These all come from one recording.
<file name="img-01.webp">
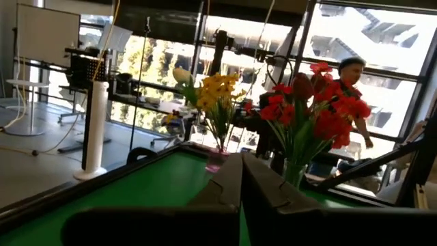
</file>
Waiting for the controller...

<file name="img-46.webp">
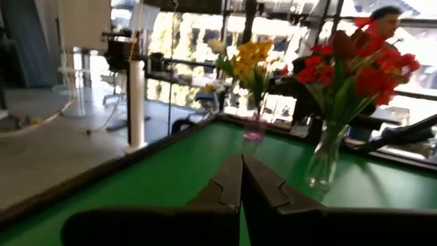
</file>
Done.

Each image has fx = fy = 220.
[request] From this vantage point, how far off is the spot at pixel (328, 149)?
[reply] 0.46 m or so.
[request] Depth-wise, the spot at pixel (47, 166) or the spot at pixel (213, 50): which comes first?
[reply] The spot at pixel (213, 50) is closest.
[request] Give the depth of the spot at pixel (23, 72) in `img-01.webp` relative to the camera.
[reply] I'd say 3.51 m.
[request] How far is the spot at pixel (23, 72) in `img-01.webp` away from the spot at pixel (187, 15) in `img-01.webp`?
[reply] Estimated: 2.79 m.
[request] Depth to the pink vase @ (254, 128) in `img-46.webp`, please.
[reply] 0.69 m, roughly.
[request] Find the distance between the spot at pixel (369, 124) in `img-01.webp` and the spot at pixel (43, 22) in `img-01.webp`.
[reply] approx 4.98 m
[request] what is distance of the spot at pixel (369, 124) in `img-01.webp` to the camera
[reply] Depth: 3.05 m.
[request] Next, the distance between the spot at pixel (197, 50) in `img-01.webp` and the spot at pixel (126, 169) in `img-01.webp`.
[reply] Just about 3.19 m.
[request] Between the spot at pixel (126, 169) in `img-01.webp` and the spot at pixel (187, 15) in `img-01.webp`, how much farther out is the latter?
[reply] It's 2.87 m deeper.
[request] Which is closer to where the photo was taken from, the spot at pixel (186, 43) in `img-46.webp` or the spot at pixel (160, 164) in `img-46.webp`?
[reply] The spot at pixel (160, 164) in `img-46.webp`, it seems.
